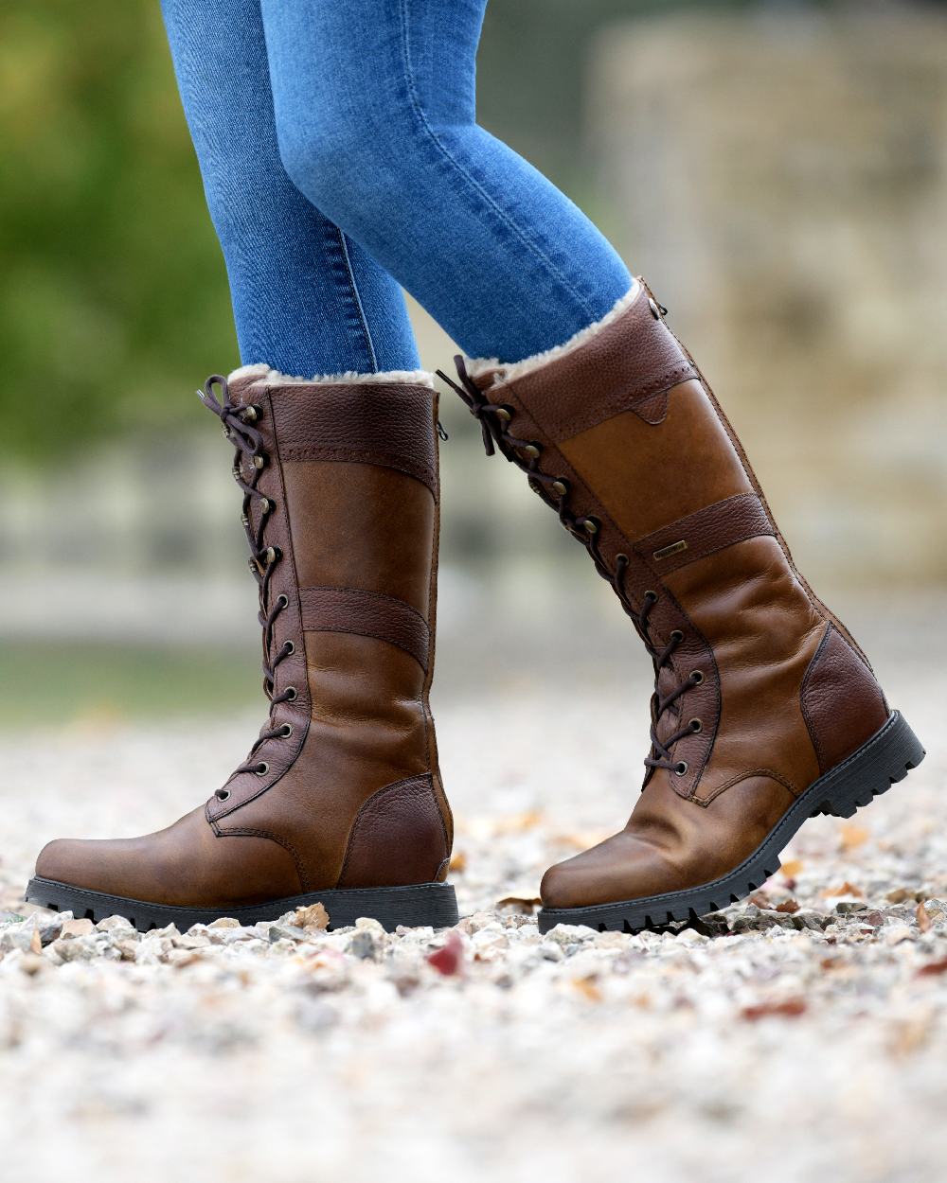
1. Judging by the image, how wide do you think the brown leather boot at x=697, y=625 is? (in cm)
Approximately 11.2 cm.
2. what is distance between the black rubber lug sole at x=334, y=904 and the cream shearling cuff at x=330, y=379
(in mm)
Somewhere around 345 mm.
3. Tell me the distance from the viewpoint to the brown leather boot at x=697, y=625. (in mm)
It's roughly 1512 mm from the lens.
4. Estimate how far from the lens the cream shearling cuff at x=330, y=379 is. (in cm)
Maybe 155.2 cm.
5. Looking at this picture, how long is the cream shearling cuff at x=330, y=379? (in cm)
About 13.6 cm.
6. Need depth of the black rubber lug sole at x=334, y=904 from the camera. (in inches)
The black rubber lug sole at x=334, y=904 sits about 61.0 in away.
